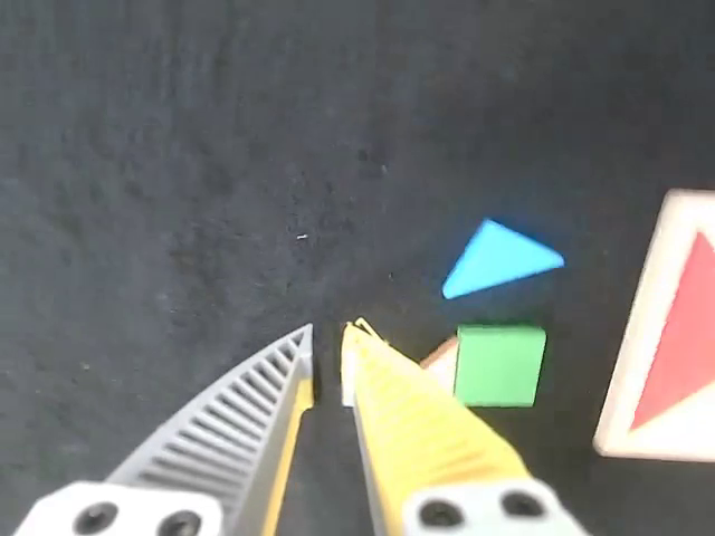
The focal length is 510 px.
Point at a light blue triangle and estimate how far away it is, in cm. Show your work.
Location: (499, 260)
Edges: (486, 219), (505, 283)
Apparent size = √((505 − 486)² + (283 − 219)²) = 67 px
Actual size ≈ 2.6 cm
Depth = focal length × actual size ÷ apparent size = 510 × 2.6 ÷ 67 = 19.8 cm
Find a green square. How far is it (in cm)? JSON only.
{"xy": [499, 364], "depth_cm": 20.9}
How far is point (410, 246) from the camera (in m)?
0.197
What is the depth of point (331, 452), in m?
0.238
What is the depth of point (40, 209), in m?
0.193
